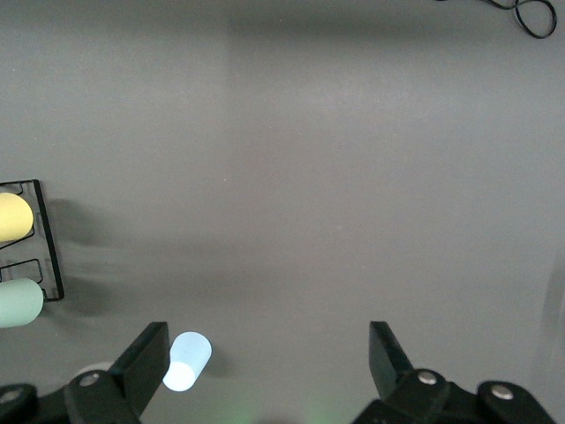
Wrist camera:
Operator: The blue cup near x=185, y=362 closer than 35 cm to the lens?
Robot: No.
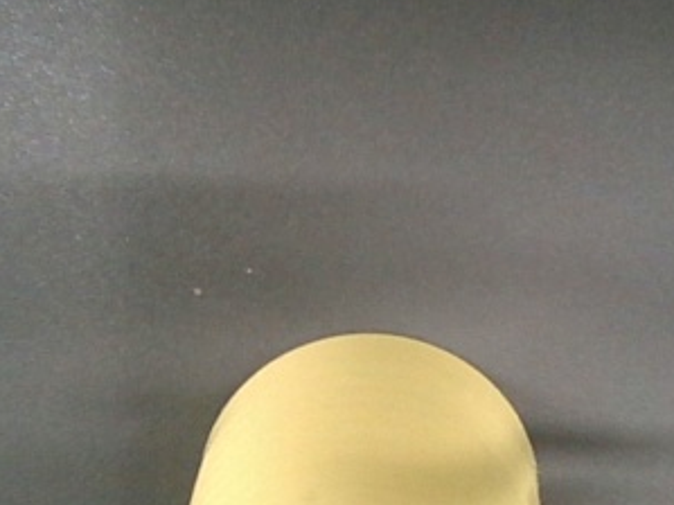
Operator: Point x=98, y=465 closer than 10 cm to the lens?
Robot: No.
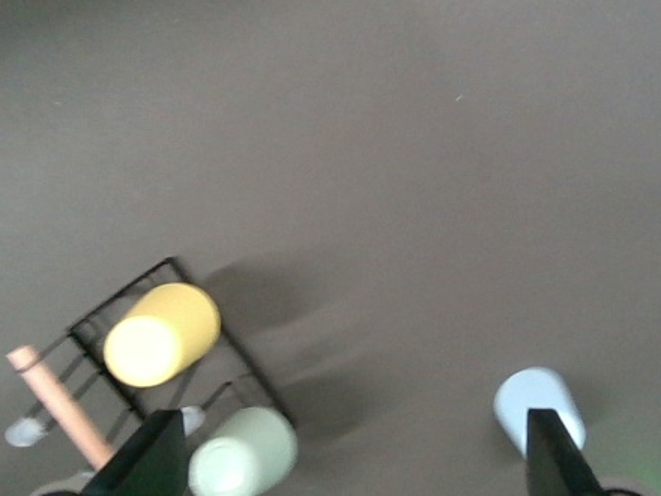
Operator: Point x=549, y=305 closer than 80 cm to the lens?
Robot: Yes.
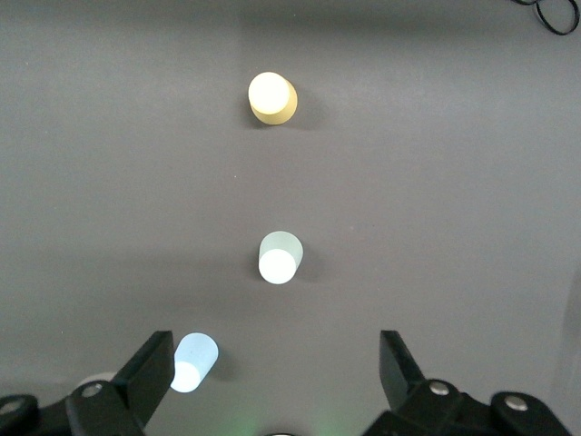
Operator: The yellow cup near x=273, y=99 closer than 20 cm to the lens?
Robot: No.
